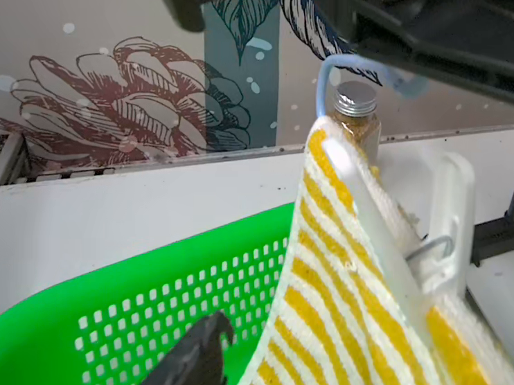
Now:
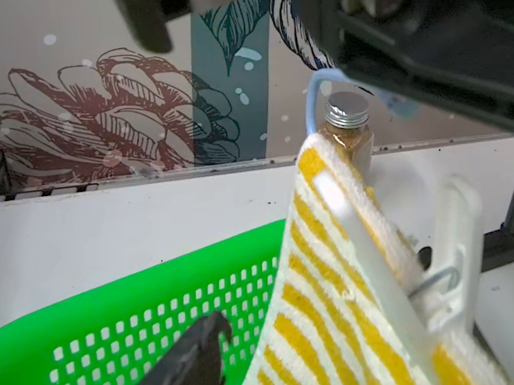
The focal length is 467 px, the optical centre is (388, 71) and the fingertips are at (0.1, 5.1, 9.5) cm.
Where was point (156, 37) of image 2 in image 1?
[192, 17]
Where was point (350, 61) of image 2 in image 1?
[361, 41]
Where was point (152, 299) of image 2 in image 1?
[170, 274]
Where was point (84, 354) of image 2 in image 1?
[106, 324]
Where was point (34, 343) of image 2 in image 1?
[59, 312]
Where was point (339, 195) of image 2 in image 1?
[344, 156]
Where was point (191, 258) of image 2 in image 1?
[207, 236]
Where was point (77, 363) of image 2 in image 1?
[100, 332]
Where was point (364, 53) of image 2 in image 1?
[374, 33]
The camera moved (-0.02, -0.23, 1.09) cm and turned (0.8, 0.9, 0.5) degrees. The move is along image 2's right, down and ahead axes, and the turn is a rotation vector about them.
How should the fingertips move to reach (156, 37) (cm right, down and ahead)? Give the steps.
In image 1: (192, 17)
Lens distortion: small
Corrected for the turn = (192, 17) rotated by (-0.8, -0.9, -0.5) degrees = (183, 25)
Shift in x = 183 - 156 = 27 px
Pixels from centre = 183 - 388 = -205 px
Depth = (focal length * move right - pixels from centre * move ahead) / shift = (467 * (-0.02) - (-205) * 1.09) / 27 = (-9.34 - (-223.45)) / 27 = 214.11 / 27 = 7.9 cm
Right of the camera = (x - centre x) * depth / focal length = (156 - 388) * 7.9 / 467 = -3.9 cm
Down from the camera = (y - centre y) * depth / focal length = (37 - 71) * 7.9 / 467 = -0.6 cm
Offset = (right, down, depth) - fingertips = (-3.9, -0.6, 7.9) - (0.1, 5.1, 9.5) = (-4.0, -5.7, -1.6) cm
Between the fingers? no
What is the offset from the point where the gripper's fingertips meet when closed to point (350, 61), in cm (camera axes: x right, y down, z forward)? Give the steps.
In image 1: (361, 41)
Lens distortion: small, but non-square pixels can throw off triangulation
Depth ≈ 8.1 cm
Right of the camera = (x - centre x) * depth / focal length = (350 - 388) * 8.1 / 467 = -0.7 cm
Down from the camera = (y - centre y) * depth / focal length = (61 - 71) * 8.1 / 467 = -0.2 cm
Offset = (right, down, depth) - fingertips = (-0.7, -0.2, 8.1) - (0.1, 5.1, 9.5) = (-0.8, -5.3, -1.4) cm
Between the fingers? no
